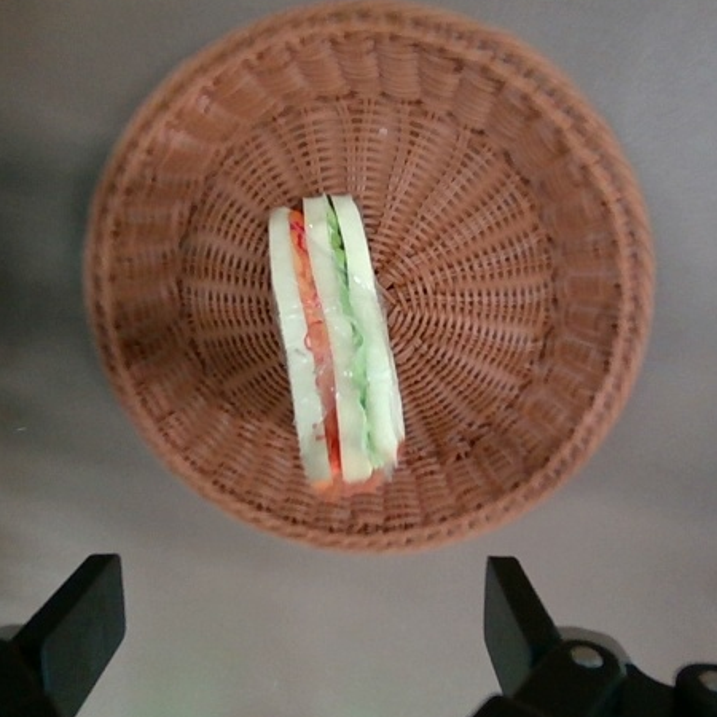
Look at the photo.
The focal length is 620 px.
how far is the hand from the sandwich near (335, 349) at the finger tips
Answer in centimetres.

about 13.5 centimetres

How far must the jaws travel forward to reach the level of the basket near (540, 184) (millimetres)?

about 180 millimetres

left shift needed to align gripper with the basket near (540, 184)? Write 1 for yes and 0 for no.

0

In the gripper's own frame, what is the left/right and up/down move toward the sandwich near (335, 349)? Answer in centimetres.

right 0.4 centimetres, up 3.9 centimetres

